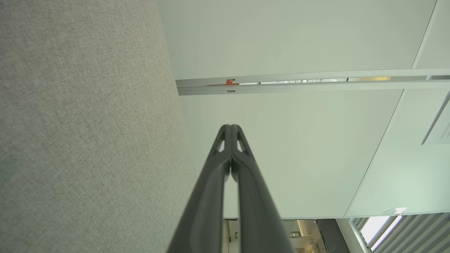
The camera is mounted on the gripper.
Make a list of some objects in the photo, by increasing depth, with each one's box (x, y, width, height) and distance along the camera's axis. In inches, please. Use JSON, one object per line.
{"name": "white partition panel", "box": [158, 0, 278, 79], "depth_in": 25.3}
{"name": "white partition panel", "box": [180, 90, 222, 129], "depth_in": 33.2}

